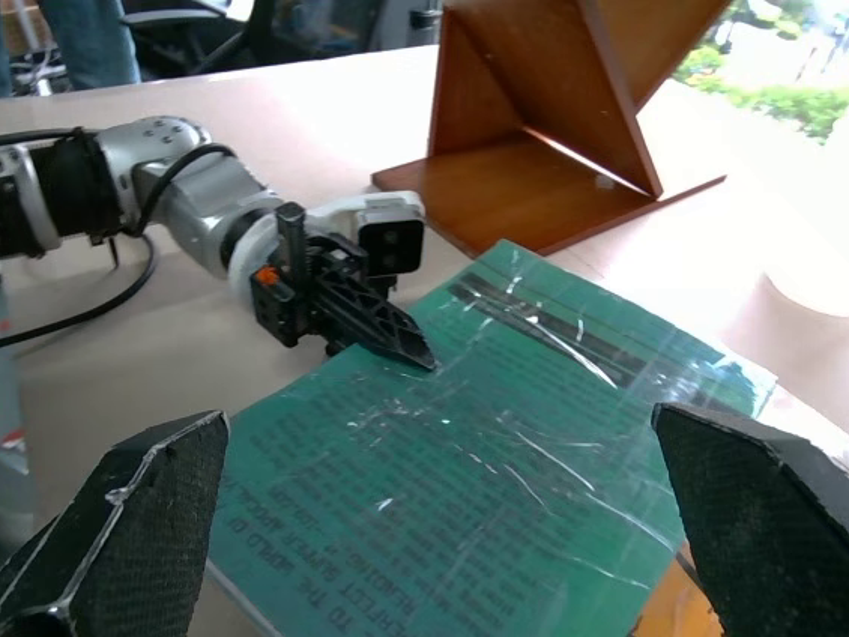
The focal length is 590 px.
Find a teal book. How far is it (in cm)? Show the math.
Location: (456, 534)
Edges: (288, 387), (646, 599)
Apparent span = √((646 − 288)² + (599 − 387)²) = 416 px
True span ≈ 15.6 cm
Distance = focal length × true span / apparent span = 590 × 15.6 / 416 = 22.1 cm
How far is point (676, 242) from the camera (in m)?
0.443
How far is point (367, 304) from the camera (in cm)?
28.1
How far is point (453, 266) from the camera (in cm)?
41.0
